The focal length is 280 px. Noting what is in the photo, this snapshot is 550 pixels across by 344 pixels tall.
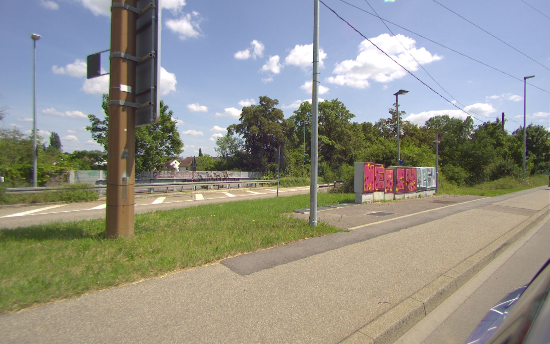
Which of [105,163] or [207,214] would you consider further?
[105,163]

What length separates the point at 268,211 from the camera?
7842 mm

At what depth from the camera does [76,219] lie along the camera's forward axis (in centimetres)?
832

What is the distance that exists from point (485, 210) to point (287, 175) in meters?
27.9

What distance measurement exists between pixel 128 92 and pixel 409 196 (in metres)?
11.7

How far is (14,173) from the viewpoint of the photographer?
1524 centimetres

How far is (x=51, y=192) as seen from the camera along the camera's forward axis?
1551 centimetres

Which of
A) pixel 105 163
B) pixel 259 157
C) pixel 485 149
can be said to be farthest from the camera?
pixel 485 149

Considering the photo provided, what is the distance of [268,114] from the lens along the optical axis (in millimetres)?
32887

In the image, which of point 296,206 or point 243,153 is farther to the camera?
point 243,153

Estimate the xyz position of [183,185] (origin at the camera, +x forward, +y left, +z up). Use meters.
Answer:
(22.49, 6.95, -1.26)

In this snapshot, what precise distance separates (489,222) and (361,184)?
3.93m

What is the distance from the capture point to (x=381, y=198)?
439 inches

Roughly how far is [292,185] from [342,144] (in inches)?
594

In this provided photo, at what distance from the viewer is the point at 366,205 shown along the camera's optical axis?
31.6 ft

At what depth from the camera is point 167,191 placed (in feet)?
74.3

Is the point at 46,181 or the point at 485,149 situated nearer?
the point at 46,181

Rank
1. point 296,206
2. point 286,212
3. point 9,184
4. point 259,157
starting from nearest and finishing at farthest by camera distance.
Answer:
point 286,212 → point 296,206 → point 9,184 → point 259,157

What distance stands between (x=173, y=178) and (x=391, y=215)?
1906 centimetres

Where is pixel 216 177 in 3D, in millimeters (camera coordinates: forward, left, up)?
(26645, 5174, -783)

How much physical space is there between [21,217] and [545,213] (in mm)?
18044

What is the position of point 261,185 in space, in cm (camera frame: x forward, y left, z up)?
(3231, 117, -183)

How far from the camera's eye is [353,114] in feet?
156
